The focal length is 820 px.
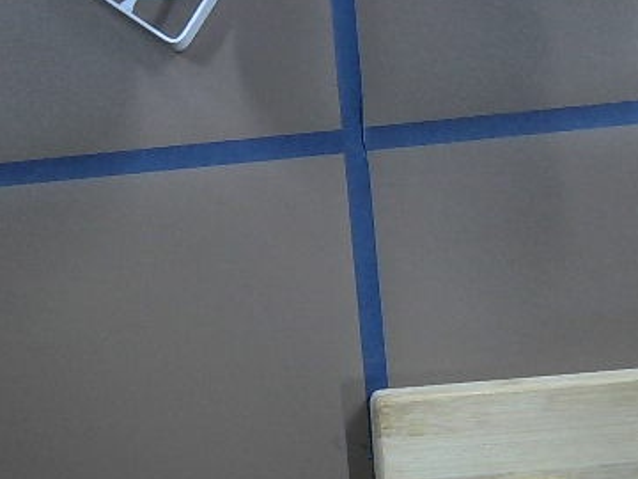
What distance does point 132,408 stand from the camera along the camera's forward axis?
328 mm

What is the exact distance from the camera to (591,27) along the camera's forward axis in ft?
1.121

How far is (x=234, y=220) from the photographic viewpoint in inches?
13.14

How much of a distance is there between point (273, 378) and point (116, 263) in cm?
7.9

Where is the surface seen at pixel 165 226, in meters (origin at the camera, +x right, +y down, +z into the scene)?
(-0.062, -0.005, 0.333)

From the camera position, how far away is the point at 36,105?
0.334 meters

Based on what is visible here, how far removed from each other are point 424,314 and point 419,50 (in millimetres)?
106

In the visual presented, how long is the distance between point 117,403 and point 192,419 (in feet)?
0.102

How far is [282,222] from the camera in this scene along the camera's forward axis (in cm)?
33.4

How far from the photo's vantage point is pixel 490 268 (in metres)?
0.336

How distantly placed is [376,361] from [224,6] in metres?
0.155

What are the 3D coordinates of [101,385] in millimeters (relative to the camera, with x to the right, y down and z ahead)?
(-88, 59, 328)

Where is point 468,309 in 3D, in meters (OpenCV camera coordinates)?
(0.060, 0.028, 0.335)

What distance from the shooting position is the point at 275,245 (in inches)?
13.14

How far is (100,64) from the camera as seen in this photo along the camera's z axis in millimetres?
335

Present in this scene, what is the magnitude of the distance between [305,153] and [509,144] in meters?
0.082

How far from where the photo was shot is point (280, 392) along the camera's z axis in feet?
1.082

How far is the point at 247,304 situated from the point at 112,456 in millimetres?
83
